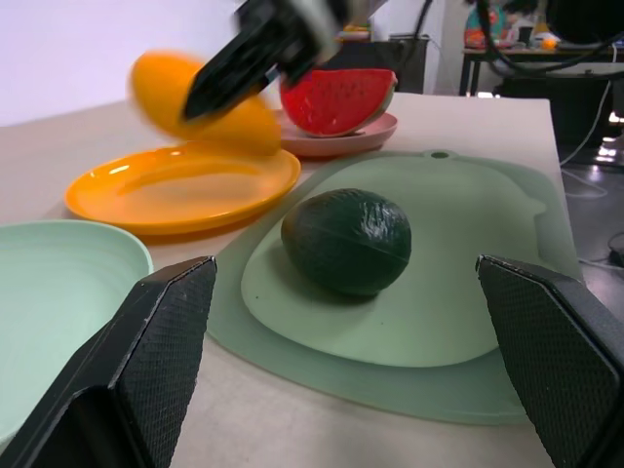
measured depth of point (272, 305): 8.2 inches
camera-to-point (273, 200) distance: 11.8 inches
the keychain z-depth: Can't see any keychain
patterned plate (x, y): Patterned plate not found
distance from camera to the pink plate: 16.4 inches
red watermelon wedge pixel: (335, 97)
